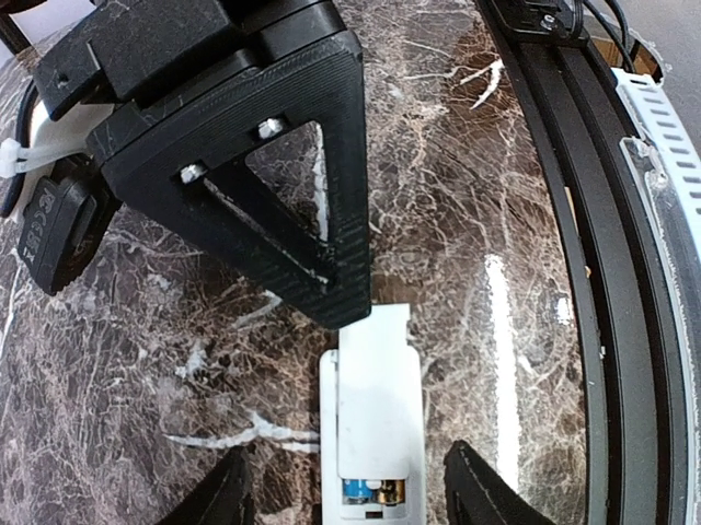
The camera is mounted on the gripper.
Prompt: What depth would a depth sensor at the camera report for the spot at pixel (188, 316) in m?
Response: It's about 0.165 meters away.

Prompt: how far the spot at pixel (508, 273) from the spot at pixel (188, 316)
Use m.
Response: Around 0.146 meters, point to point.

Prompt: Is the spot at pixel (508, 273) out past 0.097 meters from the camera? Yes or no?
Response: Yes

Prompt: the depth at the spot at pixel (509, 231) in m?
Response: 0.160 meters or so.

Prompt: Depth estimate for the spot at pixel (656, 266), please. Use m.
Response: Maybe 0.141 meters.

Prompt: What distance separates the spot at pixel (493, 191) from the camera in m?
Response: Close to 0.169 meters.

